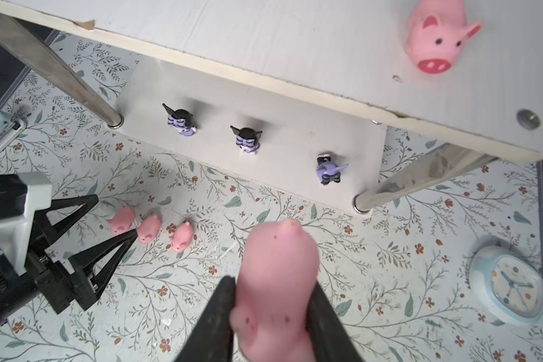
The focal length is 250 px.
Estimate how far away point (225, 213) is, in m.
0.472
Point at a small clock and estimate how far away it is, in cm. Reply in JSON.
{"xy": [508, 285], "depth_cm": 40.6}
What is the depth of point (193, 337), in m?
0.065
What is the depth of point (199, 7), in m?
0.181
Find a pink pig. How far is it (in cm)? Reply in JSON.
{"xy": [440, 31], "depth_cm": 14.1}
